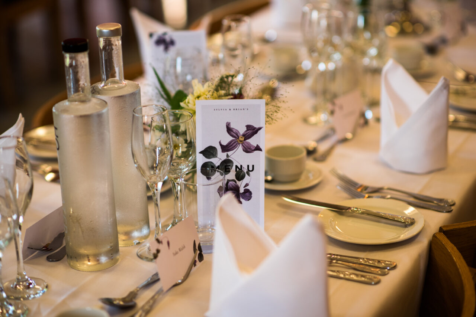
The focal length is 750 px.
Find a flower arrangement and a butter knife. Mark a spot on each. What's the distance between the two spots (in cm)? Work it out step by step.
Flower arrangement: at (225, 92), depth ≈ 110.5 cm
Butter knife: at (349, 209), depth ≈ 107.3 cm
Offset in the image plane ≈ 24.5 cm
Depth offset = 110.5 - 107.3 = 3.2 cm
Straight-line distance = √(offset in the image plane² + depth offset²) = √(24.5² + 3.2²) = 24.7 cm
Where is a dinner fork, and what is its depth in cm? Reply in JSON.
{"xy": [386, 188], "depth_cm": 116.8}
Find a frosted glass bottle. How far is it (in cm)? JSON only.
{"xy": [85, 167], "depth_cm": 91.2}
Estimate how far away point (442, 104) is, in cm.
119.8
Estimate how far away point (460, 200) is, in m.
1.15
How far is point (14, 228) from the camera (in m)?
0.87
